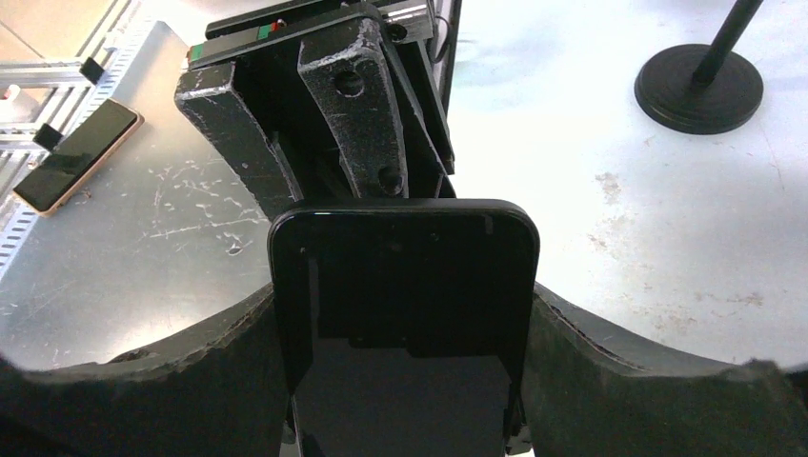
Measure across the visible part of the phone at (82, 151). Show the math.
True size ≈ 16.3 cm
Edges: (29, 205), (127, 107)
Size in pixels = sqrt((127 - 29)^2 + (205 - 107)^2) = 139 px
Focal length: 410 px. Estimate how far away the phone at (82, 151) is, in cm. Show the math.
Distance = focal length * true size / size in pixels = 410 * 16.3 / 139 = 48.1 cm
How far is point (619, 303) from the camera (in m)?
0.341
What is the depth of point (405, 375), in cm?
11.8
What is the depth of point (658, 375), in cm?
5.7
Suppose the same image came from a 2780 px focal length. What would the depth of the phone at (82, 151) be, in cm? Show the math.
Distance = focal length * true size / size in pixels = 2780 * 16.3 / 139 = 326.0 cm
